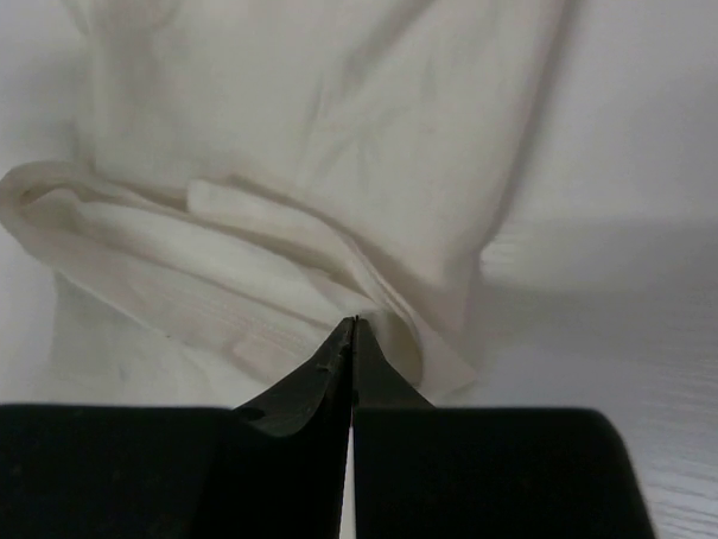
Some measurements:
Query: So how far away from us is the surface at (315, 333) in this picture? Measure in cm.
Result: It's roughly 17.8 cm from the lens.
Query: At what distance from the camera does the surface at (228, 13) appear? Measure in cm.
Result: 19.4 cm from the camera.
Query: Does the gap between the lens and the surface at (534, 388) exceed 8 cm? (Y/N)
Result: Y.
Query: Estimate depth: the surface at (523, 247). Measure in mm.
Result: Its depth is about 162 mm.
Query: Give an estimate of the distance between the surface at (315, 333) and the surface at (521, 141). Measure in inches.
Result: I get 4.0 in.
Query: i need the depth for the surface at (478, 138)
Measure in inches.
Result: Depth: 6.1 in.
